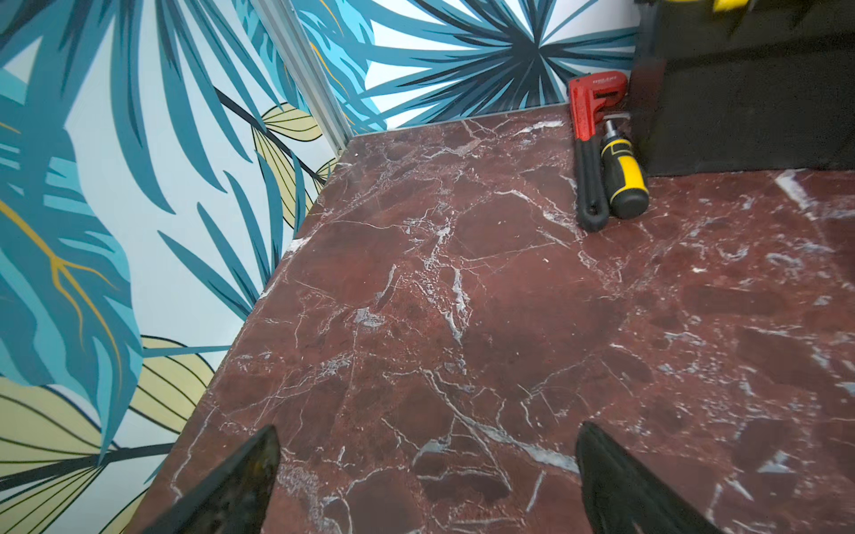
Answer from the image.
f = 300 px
Input: Which horizontal and vertical shift centers the end effector on the toolbox @ (740, 97)?
A: 22 cm to the left, 9 cm up
B: 22 cm to the left, 9 cm down
C: 22 cm to the right, 9 cm down
D: 22 cm to the right, 9 cm up
Output: D
Input: Give me the range from the camera to the toolbox @ (740, 97).
A: 39 cm
B: 20 cm
Output: B
